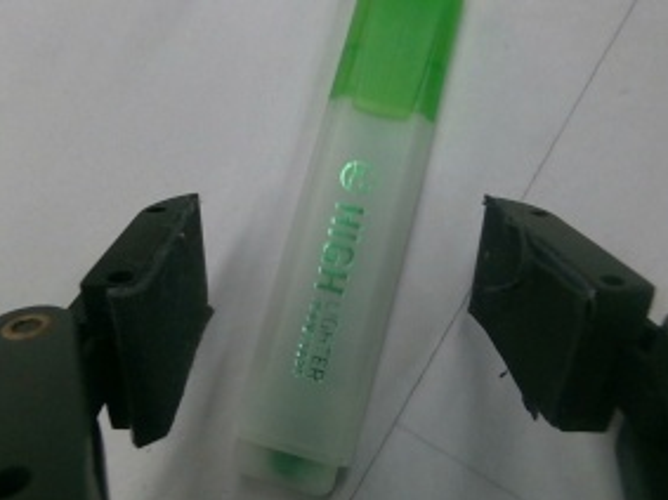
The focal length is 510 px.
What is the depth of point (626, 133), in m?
0.119
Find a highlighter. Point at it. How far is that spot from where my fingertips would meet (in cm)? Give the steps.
Where the fingertips would meet: at (329, 261), depth ≈ 10.8 cm
Highlighter: at (343, 260), depth ≈ 10.5 cm
Ahead = object depth − fingertip depth = 10.5 − 10.8 = -0.3 cm
Right of the fingertips ≈ 0.3 cm
Down from the fingertips ≈ 0.0 cm
Straight-line distance = √(ahead² + right² + down²) = √((-0.3)² + 0.3² + 0.0²) = 0.4 cm
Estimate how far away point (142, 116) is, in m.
0.125
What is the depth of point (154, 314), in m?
0.079
